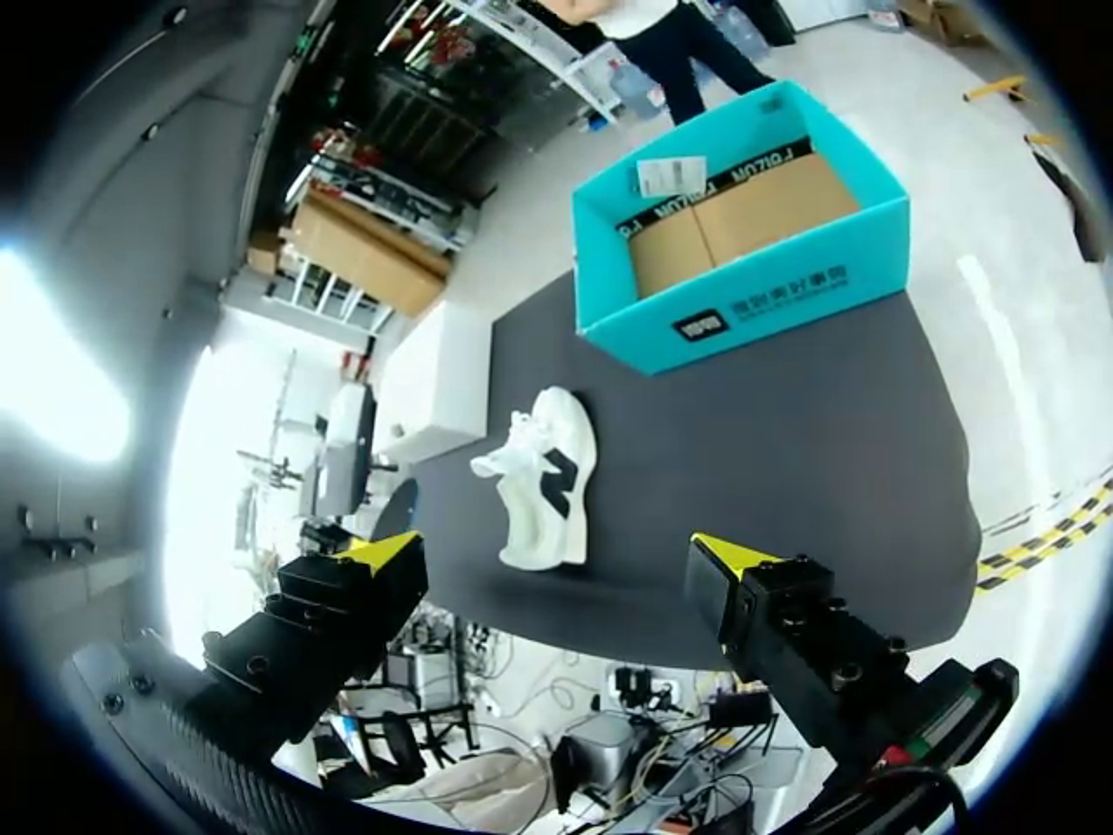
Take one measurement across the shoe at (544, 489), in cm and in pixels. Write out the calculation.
Real size: about 24.2 cm
Opposite edges: (521, 412), (567, 562)
Size in the image = sqrt((567 - 521)^2 + (562 - 412)^2) = 157 px
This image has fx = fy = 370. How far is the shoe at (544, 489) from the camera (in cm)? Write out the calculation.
Depth = focal length * real size / size in the image = 370 * 24.2 / 157 = 57.0 cm
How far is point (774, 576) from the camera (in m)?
0.067
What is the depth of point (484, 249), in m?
2.962
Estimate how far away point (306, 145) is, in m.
2.083
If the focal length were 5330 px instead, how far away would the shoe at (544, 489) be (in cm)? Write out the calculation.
Depth = focal length * real size / size in the image = 5330 * 24.2 / 157 = 821.6 cm
